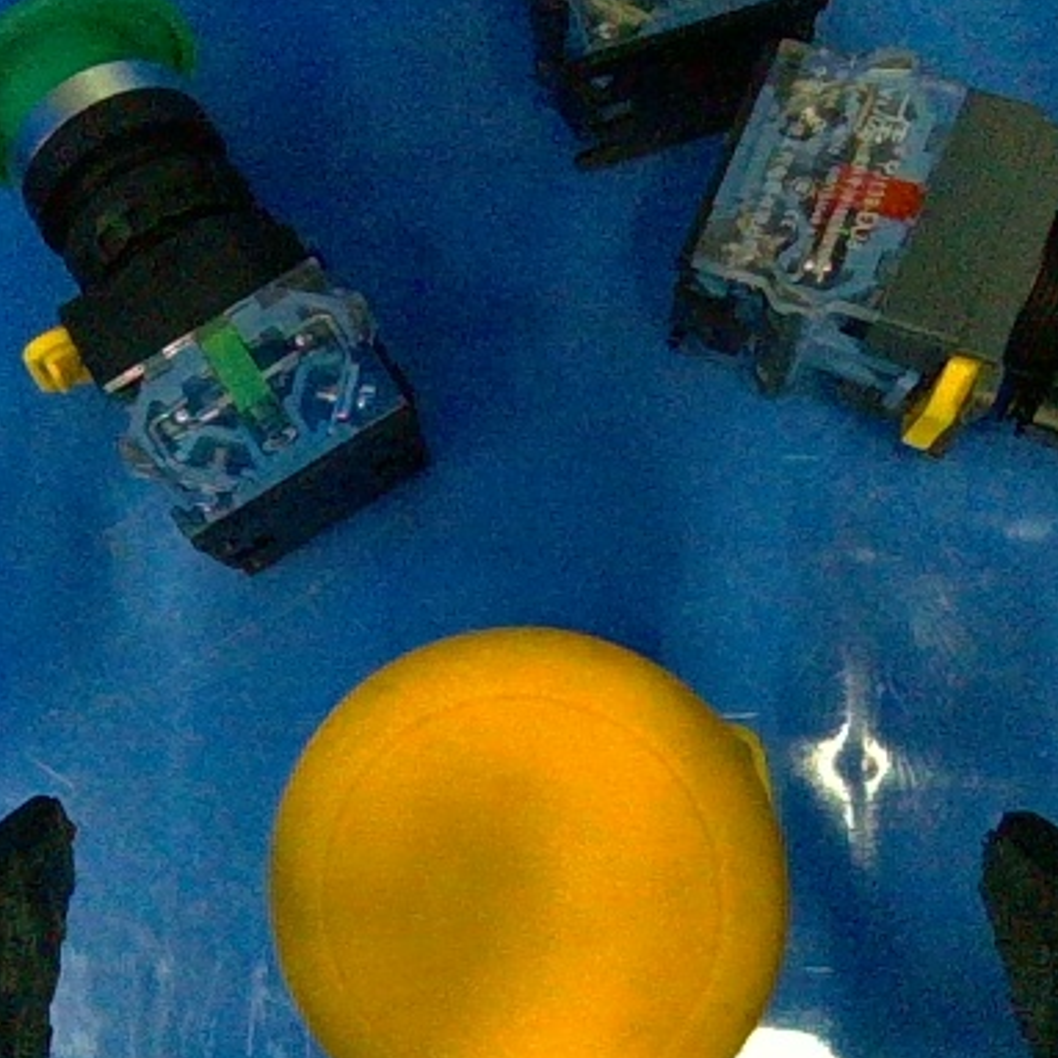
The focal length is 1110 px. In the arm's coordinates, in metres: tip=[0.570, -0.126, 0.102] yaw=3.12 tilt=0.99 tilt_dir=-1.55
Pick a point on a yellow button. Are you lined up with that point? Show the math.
Yellow button: pixel (526, 926)
Where the gripper would land if lowered vertically: (510, 824)
Error right in the image ≈ 0.000 m
Error up in the image ≈ -0.012 m
Image right, in the arm's axes = (cos(yaw), sin(yaw)) = (cos(3.12), sin(3.12)) = (-1.000, 0.022)
Image up, in the arm's axes = (-sin(yaw), cos(yaw)) = (-0.022, -1.000)
Move = error right × image right + error up × image up = 0.000 × (-1.000, 0.022) + (-0.012) × (-0.022, -1.000) = (0.000, 0.012) m
Target = tip + move = (0.570, -0.126) + (0.000, 0.012) = (0.570, -0.114) m
Distance to move = √(0.000² + 0.012²) = 0.012 m
Lined up (within 0.02 m)? 0.012 < 0.02, so yes
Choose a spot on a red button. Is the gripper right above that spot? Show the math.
Red button: pixel (912, 219)
Where the gripper would land if lowered vertically: (510, 824)
Error right in the image ≈ 0.051 m
Error up in the image ≈ 0.075 m
Image right, in the arm's axes = (cos(yaw), sin(yaw)) = (cos(3.12), sin(3.12)) = (-1.000, 0.022)
Image up, in the arm's axes = (-sin(yaw), cos(yaw)) = (-0.022, -1.000)
Move = error right × image right + error up × image up = 0.051 × (-1.000, 0.022) + 0.075 × (-0.022, -1.000) = (-0.053, -0.074) m
Target = tip + move = (0.570, -0.126) + (-0.053, -0.074) = (0.517, -0.200) m
Distance to move = √((-0.053)² + (-0.074)²) = 0.091 m
Lined up (within 0.02 m)? 0.091 ≥ 0.02, so no
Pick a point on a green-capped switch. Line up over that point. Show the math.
Green-capped switch: pixel (164, 277)
Where the gripper would land if lowered vertically: (510, 824)
Error right in the image ≈ -0.043 m
Error up in the image ≈ 0.073 m
Image right, in the arm's axes = (cos(yaw), sin(yaw)) = (cos(3.12), sin(3.12)) = (-1.000, 0.022)
Image up, in the arm's axes = (-sin(yaw), cos(yaw)) = (-0.022, -1.000)
Move = error right × image right + error up × image up = -0.043 × (-1.000, 0.022) + 0.073 × (-0.022, -1.000) = (0.041, -0.074) m
Target = tip + move = (0.570, -0.126) + (0.041, -0.074) = (0.611, -0.200) m
Distance to move = √(0.041² + (-0.074)²) = 0.085 m
Lined up before moving (within 0.02 m)? 0.085 ≥ 0.02, so no
